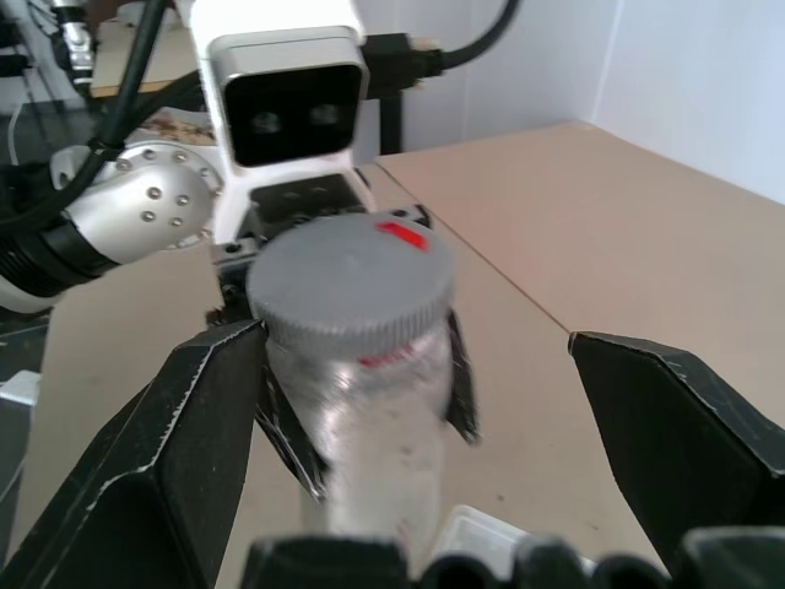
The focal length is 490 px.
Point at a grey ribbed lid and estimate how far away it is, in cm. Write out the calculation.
Pixel: (347, 285)
Opposite edges: (247, 290), (453, 282)
Apparent span = √((453 − 247)² + (290 − 282)²) = 206 px
Actual span ≈ 4.8 cm
Distance = focal length × actual span ÷ apparent span = 490 × 4.8 ÷ 206 = 11.4 cm
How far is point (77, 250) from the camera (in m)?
0.220
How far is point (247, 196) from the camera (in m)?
0.167
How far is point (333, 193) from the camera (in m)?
0.165
